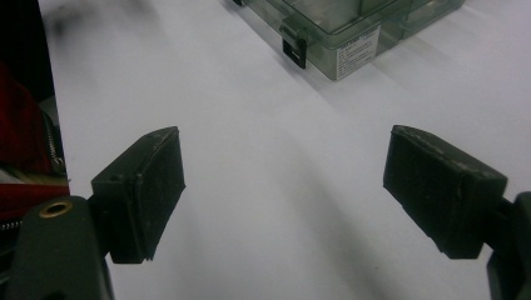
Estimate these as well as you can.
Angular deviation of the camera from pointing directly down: 33 deg
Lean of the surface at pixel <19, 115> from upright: 39 deg
